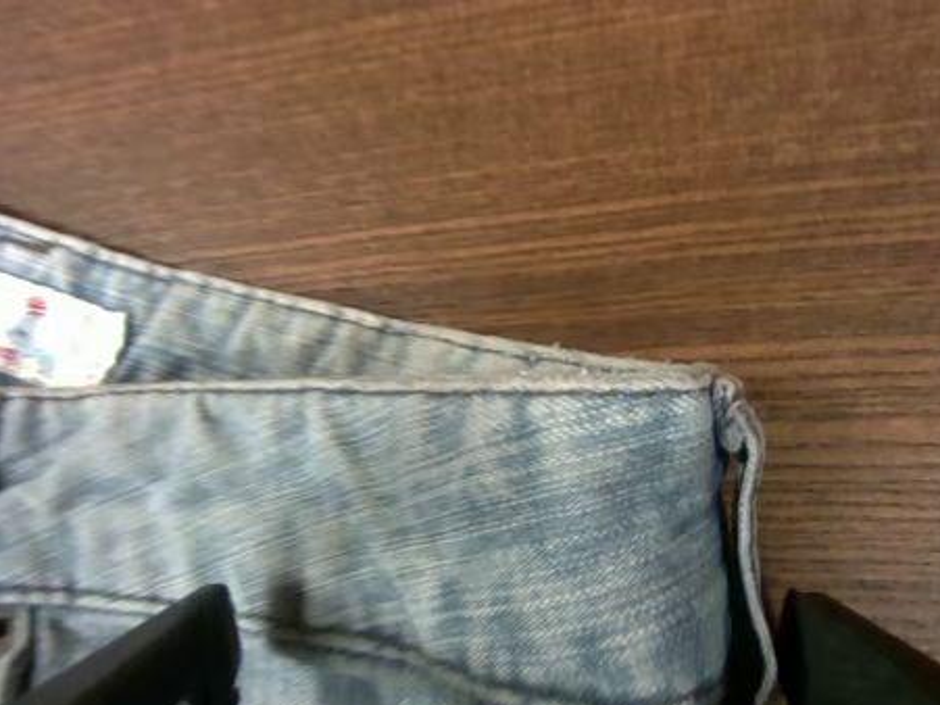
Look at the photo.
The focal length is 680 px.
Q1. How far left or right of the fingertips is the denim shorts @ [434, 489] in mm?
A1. Best guess: 13mm left.

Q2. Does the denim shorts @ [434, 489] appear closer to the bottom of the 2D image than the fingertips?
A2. No.

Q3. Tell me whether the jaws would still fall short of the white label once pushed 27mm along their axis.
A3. yes

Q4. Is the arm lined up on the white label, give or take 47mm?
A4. no

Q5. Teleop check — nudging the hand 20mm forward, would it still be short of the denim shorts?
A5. no

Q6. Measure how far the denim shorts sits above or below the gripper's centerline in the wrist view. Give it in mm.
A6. Offset is 16mm up.

